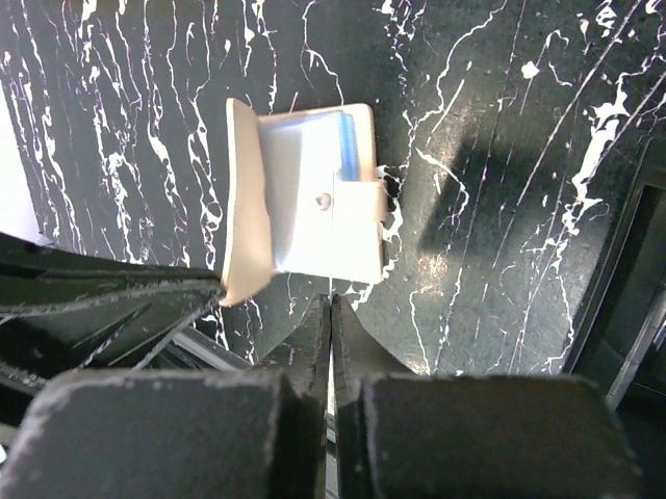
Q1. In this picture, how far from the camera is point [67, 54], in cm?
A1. Looks like 38.3 centimeters.

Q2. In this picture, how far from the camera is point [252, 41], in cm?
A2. Looks like 25.2 centimeters.

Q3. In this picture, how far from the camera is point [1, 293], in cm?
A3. Looks like 14.7 centimeters.

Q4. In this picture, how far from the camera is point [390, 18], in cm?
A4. Looks like 19.8 centimeters.

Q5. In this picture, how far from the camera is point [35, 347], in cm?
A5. Looks like 16.9 centimeters.

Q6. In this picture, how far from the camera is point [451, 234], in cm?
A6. Looks like 21.6 centimeters.

